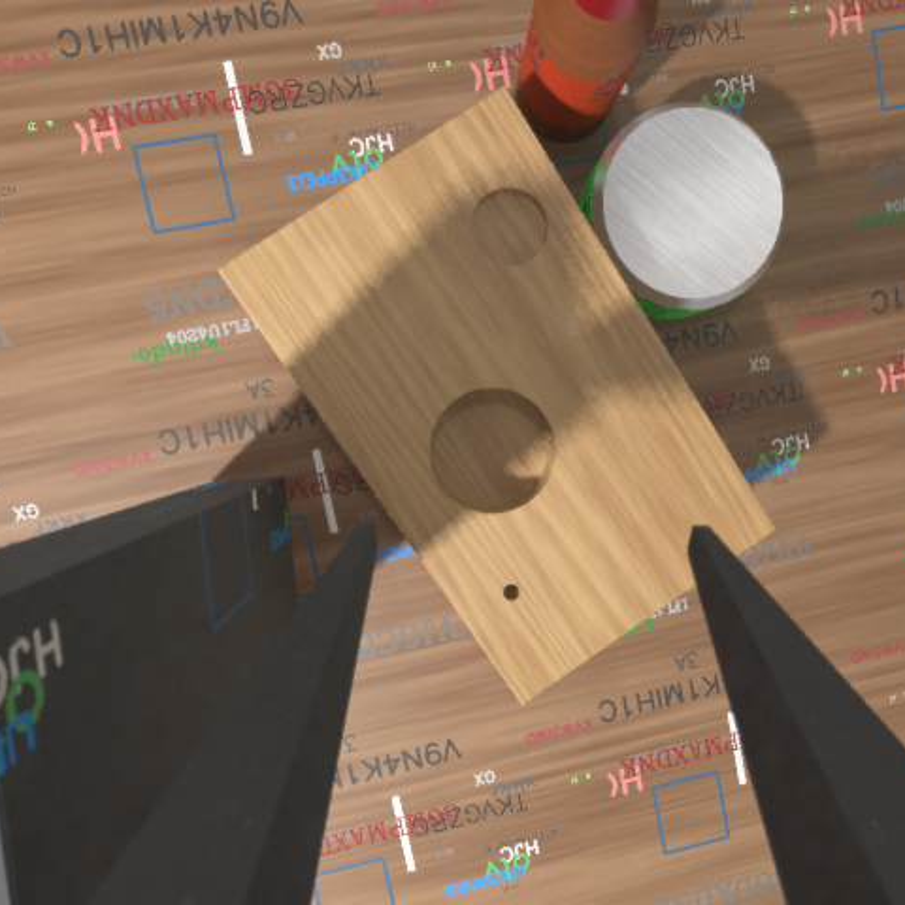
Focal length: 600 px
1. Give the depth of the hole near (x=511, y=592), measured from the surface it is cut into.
0.4in
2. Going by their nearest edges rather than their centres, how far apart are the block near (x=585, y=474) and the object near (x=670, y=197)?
0.2in
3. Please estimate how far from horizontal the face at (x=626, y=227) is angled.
0 degrees
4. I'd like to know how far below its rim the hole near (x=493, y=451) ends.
0.7in
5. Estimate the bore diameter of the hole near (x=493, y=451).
1.9in
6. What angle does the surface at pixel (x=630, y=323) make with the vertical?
90 degrees
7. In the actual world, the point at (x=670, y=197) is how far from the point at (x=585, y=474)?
4.7in
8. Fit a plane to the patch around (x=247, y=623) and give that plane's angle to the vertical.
0 degrees
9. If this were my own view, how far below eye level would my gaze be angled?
86 degrees
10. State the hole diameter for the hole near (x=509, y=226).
1.1in
